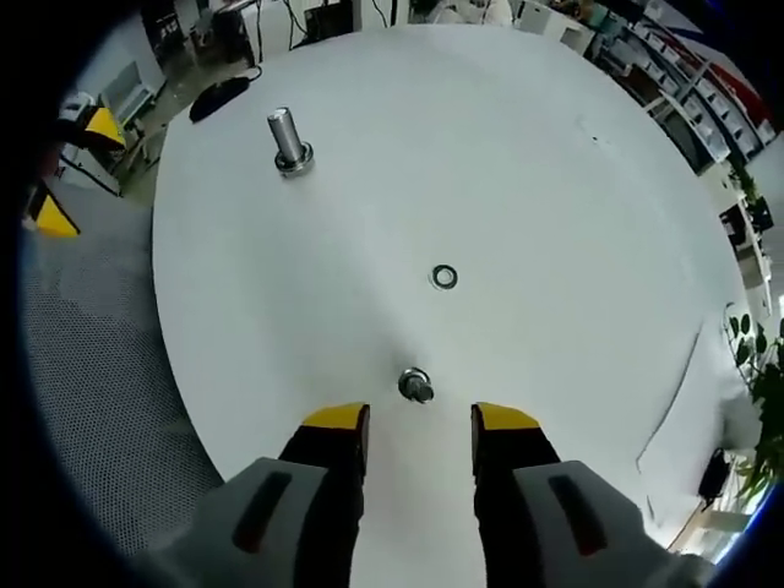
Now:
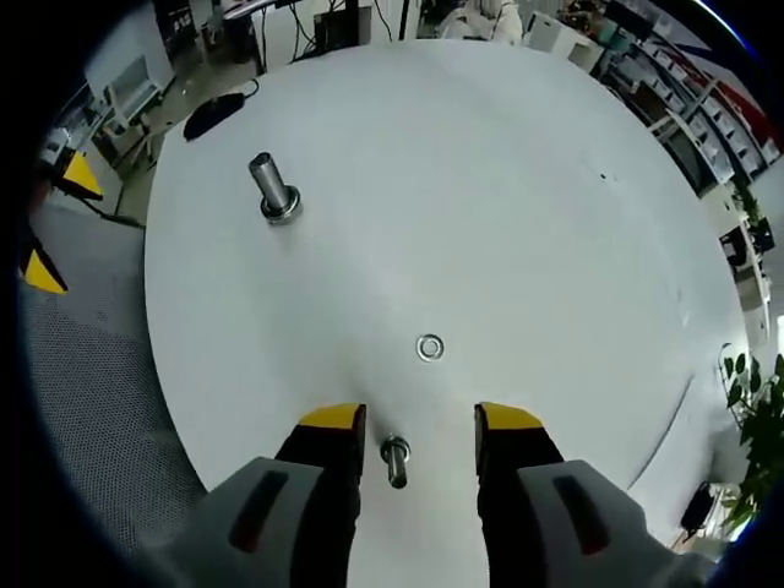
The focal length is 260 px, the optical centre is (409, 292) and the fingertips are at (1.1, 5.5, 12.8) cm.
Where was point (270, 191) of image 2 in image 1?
[285, 144]
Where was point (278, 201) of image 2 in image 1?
[292, 154]
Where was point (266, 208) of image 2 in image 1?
[280, 162]
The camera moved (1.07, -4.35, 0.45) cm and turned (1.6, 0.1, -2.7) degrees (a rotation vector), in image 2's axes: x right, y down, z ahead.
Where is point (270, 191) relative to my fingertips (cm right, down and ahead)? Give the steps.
Same point in image 1: (285, 144)
Lens distortion: too large to triangulate
Depth by eye ≈ 16.9 cm
Right of the camera ≈ -10.8 cm
Down from the camera ≈ -7.8 cm
Offset = (right, down, depth) − fingertips = (-10.8, -7.8, 16.9) − (1.1, 5.5, 12.8) = (-11.9, -13.3, 4.1) cm
Would closing now pinch that exact spot? no
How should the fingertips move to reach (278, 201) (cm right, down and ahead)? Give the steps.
Same point in image 1: (292, 154)
Lens distortion: too large to triangulate
Depth by eye ≈ 18.2 cm
Right of the camera ≈ -10.6 cm
Down from the camera ≈ -7.4 cm
Offset = (right, down, depth) − fingertips = (-10.6, -7.4, 18.2) − (1.1, 5.5, 12.8) = (-11.7, -12.9, 5.4) cm
Would closing now pinch that exact spot? no
